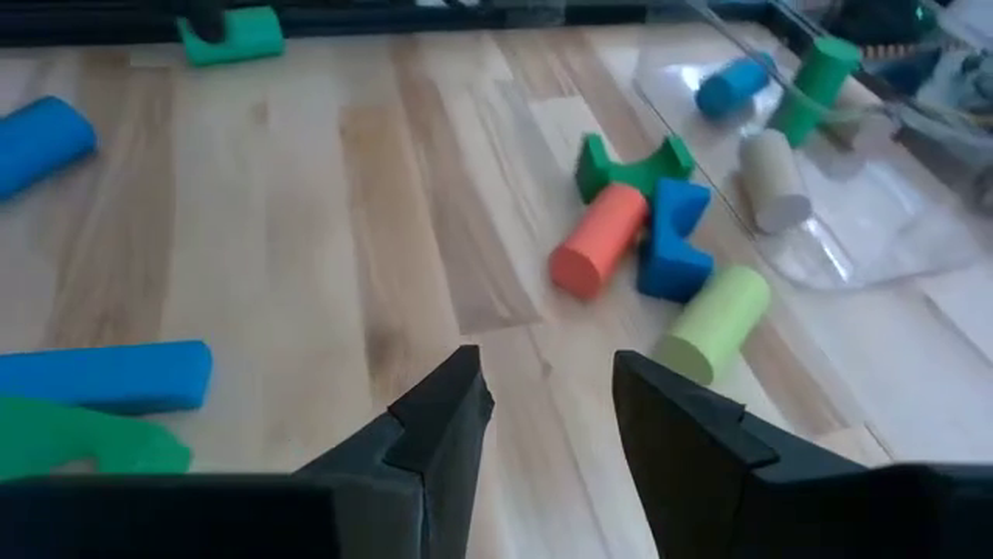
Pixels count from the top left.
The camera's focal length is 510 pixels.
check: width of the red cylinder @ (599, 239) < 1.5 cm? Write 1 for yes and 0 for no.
0
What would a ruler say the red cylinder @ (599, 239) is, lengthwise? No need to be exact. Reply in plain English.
close to 7 cm
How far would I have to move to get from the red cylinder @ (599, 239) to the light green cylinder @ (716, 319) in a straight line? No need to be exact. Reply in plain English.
Around 6 cm, point to point.
